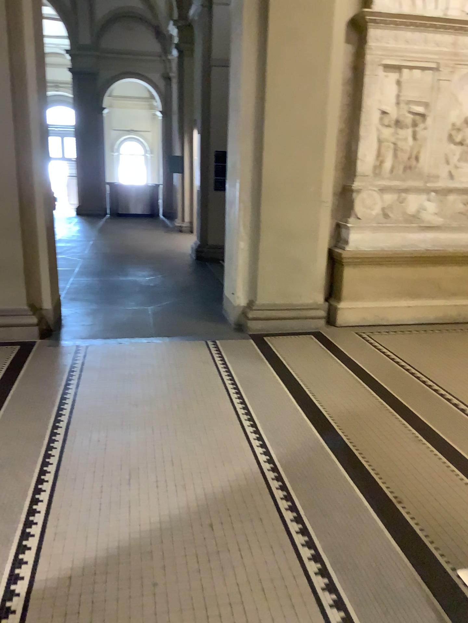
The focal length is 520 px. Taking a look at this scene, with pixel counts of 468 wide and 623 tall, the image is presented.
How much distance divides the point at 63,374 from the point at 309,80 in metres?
3.19

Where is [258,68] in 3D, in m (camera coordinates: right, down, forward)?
(0.22, -2.09, 4.56)

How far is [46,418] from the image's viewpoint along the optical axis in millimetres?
3156

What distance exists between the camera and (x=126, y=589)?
75.5 inches

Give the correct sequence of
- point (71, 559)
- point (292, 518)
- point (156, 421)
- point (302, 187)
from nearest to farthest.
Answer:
point (71, 559), point (292, 518), point (156, 421), point (302, 187)

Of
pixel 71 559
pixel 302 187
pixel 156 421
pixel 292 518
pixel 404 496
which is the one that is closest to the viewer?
pixel 71 559

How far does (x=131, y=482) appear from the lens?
256 centimetres

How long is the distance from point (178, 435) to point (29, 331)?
2.27 m

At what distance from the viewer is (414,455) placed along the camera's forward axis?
2.88 meters

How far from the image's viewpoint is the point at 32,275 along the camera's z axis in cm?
451

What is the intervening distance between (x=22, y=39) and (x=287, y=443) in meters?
3.66

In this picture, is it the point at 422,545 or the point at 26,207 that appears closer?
the point at 422,545

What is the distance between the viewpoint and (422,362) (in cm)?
431

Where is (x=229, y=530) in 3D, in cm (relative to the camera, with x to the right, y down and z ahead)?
(-2, 98, 224)

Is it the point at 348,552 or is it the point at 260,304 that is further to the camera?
the point at 260,304

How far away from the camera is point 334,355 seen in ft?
14.5

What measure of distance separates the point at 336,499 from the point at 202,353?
2.10 metres

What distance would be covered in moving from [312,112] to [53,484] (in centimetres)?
364

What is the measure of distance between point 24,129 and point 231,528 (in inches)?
141

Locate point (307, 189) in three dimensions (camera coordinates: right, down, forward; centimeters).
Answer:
(68, -106, 476)

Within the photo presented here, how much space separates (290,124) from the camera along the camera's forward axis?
4590 mm

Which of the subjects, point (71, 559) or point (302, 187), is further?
point (302, 187)

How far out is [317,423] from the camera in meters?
3.22
